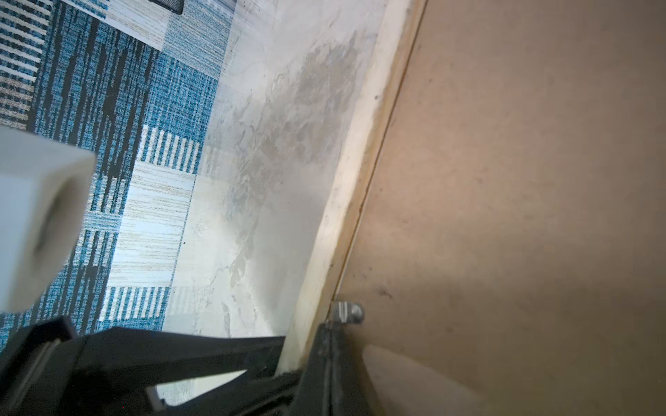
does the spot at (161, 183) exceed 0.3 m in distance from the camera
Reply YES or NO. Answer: YES.
